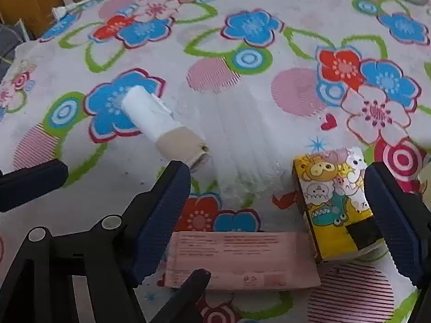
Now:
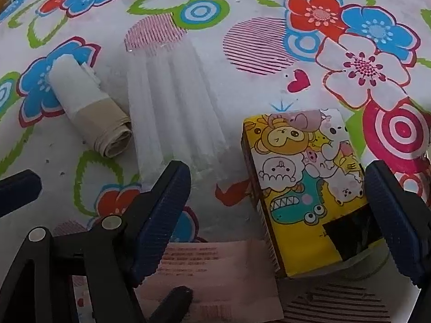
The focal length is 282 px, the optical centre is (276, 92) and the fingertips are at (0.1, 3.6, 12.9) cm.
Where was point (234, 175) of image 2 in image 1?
[286, 188]
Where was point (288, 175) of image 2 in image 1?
[324, 195]
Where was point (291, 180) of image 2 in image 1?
[325, 198]
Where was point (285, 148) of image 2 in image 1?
[321, 176]
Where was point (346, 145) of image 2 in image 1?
[364, 172]
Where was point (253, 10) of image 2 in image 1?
[292, 61]
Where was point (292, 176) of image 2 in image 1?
[326, 196]
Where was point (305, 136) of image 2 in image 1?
[335, 167]
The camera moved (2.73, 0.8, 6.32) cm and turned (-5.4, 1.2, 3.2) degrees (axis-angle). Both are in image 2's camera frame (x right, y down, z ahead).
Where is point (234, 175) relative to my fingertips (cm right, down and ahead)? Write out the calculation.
Same point in image 1: (286, 188)
Lens distortion: small
With the camera's turn undone = (286, 188) rotated by (5.4, -1.2, -3.2) degrees = (284, 159)
Disparity in x = 284 - 234 = 50 px
Pixels from centre = 284 - 276 = 8 px
Depth = (focal length * move right - pixels from centre * move ahead) / disparity = (282 * 2.73 - 8 * 6.32) / 50 = (769.86 - 50.56) / 50 = 719.3 / 50 = 14.4 cm
Right of the camera ≈ -2.2 cm
Down from the camera ≈ 4.4 cm
From the fingertips = (right, down, depth) - fingertips = (-2.2, 4.4, 14.4) - (0.1, 3.6, 12.9) = (-2.3, 0.8, 1.5) cm
Between the fingers? maybe
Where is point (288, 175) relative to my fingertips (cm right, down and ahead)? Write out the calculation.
Same point in image 1: (324, 195)
Lens distortion: too large to triangulate
Estimated depth ≈ 11.3 cm
Right of the camera = (x - centre x) * depth / focal length = (288 - 276) * 11.3 / 282 = 0.5 cm
Down from the camera = (y - centre y) * depth / focal length = (175 - 92) * 11.3 / 282 = 3.3 cm
From the fingertips = (right, down, depth) - fingertips = (0.5, 3.3, 11.3) - (0.1, 3.6, 12.9) = (0.4, -0.3, -1.6) cm
Between the fingers? yes
